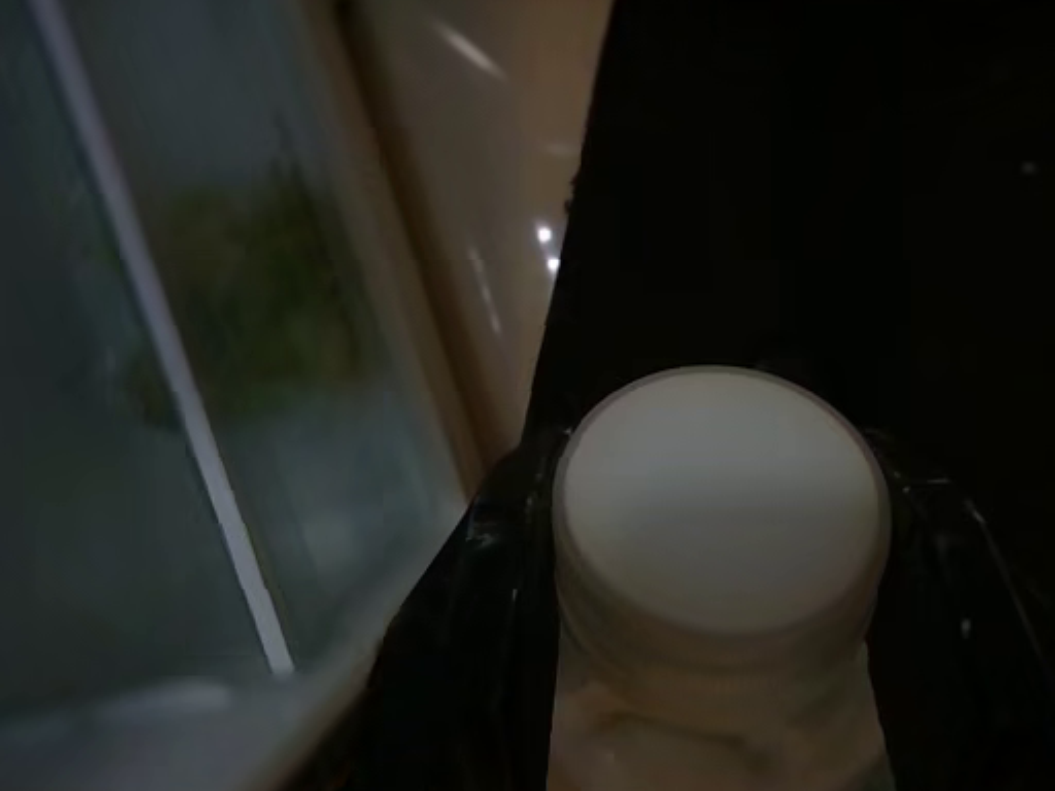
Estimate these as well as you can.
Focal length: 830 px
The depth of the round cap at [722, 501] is 8.3 centimeters.
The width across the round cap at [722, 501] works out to 3.3 centimeters.
